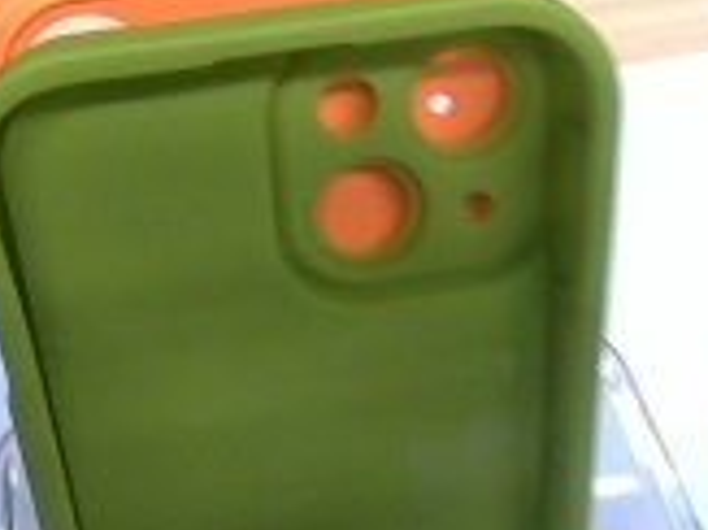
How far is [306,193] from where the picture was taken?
11.5cm

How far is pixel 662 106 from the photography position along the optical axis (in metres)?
0.288

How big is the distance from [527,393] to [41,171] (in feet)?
0.237

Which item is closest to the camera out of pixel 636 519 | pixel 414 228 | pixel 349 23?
pixel 349 23

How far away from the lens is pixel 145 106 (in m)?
0.104

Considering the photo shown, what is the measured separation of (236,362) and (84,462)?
0.024 metres

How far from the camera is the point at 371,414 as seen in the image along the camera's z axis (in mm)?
130

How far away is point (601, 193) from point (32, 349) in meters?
0.071

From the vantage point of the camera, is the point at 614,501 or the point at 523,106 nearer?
the point at 523,106

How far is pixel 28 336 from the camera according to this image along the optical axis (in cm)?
10.9

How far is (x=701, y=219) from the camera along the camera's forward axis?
266 millimetres

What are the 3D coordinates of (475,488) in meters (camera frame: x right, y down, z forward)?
(0.017, 0.032, 0.139)

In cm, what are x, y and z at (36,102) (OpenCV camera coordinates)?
(-3.5, -1.8, 9.9)

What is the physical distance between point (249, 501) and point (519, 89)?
66 mm

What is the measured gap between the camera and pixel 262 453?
0.421 ft

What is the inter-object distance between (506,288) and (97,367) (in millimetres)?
54

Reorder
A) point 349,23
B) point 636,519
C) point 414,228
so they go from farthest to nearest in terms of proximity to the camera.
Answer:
point 636,519
point 414,228
point 349,23

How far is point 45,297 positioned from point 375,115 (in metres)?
0.046

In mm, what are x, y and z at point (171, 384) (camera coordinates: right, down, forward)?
(-24, 15, 121)

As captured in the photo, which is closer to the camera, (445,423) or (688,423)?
(445,423)

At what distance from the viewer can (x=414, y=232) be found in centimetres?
12.1

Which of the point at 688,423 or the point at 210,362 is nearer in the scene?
the point at 210,362

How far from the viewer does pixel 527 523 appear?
0.472 feet
